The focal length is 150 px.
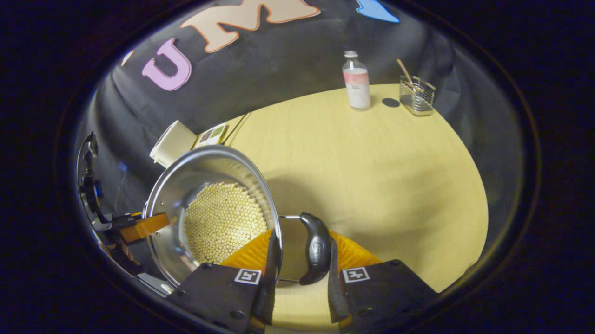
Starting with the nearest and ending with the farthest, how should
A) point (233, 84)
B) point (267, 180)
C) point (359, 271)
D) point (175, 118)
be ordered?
1. point (359, 271)
2. point (267, 180)
3. point (233, 84)
4. point (175, 118)

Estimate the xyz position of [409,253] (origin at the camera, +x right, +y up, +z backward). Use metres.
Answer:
(0.179, -0.151, -0.152)

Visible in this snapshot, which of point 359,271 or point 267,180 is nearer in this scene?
point 359,271

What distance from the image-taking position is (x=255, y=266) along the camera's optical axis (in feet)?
0.247

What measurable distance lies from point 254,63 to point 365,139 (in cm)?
42.5

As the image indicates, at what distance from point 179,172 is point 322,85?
0.515m

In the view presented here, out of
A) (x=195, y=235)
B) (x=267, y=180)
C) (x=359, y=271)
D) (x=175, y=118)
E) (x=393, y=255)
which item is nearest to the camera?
(x=359, y=271)

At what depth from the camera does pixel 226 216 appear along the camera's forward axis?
0.206 meters

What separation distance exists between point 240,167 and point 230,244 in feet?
0.434

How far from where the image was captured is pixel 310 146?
0.343m

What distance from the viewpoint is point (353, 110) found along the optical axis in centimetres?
36.8

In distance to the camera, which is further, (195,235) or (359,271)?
(195,235)

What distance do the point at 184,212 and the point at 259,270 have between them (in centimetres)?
24.2

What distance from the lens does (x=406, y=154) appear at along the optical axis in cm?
24.7

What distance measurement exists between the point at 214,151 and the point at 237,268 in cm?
17.1

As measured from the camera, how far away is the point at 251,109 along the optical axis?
0.539 m

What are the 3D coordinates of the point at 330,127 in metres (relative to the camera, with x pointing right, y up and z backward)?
(0.084, 0.125, -0.357)

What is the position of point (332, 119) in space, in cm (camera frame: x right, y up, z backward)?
(9.2, 15.7, -37.2)

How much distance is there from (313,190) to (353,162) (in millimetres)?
103

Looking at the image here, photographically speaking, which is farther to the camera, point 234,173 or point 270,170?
point 270,170

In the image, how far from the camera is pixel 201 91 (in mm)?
404

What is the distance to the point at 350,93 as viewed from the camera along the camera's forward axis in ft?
1.048

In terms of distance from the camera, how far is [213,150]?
0.183 m
